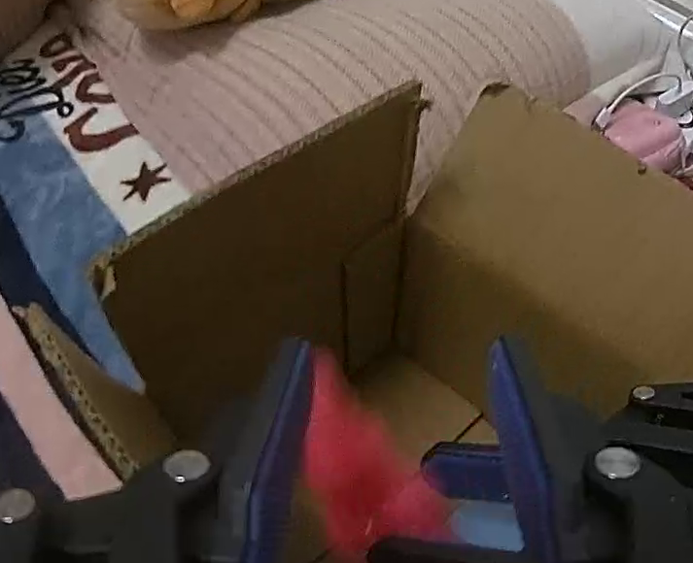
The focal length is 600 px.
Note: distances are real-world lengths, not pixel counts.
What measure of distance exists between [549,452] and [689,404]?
104 mm

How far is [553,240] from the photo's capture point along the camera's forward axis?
21.9cm

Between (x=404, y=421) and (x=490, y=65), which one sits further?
(x=490, y=65)

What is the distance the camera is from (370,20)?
38.5 centimetres

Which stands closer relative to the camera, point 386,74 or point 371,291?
point 371,291

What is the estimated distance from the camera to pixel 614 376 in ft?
0.712

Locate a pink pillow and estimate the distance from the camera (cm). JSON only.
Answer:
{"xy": [328, 47], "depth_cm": 37.1}

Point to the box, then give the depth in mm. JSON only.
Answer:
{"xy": [561, 260], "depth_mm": 218}

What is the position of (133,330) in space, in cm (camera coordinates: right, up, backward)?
(-6.6, -1.6, -17.7)

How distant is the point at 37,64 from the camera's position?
513mm

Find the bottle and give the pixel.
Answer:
(371, 479)

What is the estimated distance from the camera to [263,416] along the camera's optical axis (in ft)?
0.324

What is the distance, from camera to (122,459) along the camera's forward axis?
4.80 inches

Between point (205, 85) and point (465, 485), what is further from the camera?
point (205, 85)

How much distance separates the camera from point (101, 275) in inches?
6.07

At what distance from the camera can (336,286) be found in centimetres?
24.8

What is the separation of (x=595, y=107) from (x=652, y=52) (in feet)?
0.370

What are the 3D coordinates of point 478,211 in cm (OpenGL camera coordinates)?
(5.3, 2.8, -23.4)

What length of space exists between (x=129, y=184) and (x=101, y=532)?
0.375 metres

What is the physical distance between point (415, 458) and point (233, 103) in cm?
24.6
